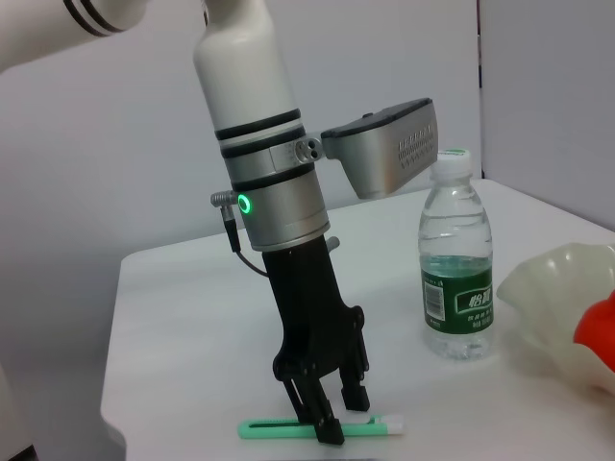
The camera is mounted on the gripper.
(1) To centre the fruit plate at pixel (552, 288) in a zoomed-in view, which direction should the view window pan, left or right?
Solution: right
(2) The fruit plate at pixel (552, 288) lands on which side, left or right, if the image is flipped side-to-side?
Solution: left
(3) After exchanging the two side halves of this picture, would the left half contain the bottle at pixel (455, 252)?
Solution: yes
